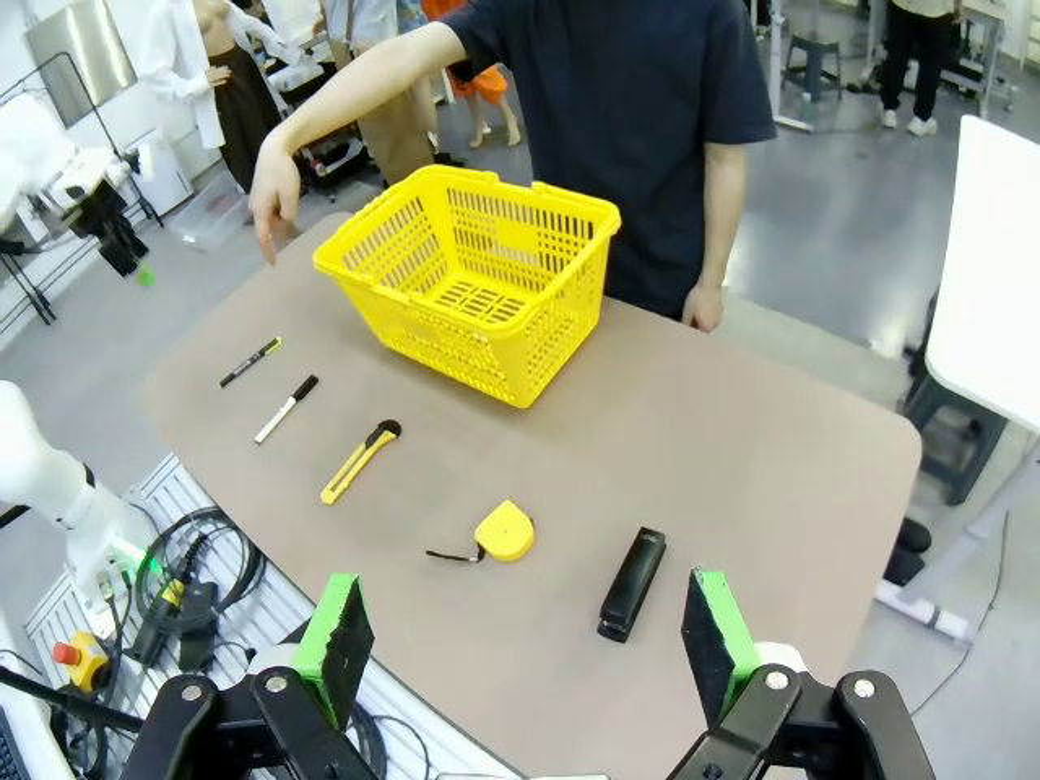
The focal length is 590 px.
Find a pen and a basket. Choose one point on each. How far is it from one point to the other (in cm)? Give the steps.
Pen: at (304, 389), depth: about 85.8 cm
Basket: at (472, 272), depth: about 94.3 cm
Difference in the image plane: about 31.5 cm
Depth difference = 94.3 - 85.8 = 8.5 cm
Distance = sqrt(difference in the image plane^2 + depth difference^2) = sqrt(31.5^2 + 8.5^2) = 32.6 cm
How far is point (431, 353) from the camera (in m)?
0.79
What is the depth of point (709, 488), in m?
0.66
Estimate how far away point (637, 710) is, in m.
0.52
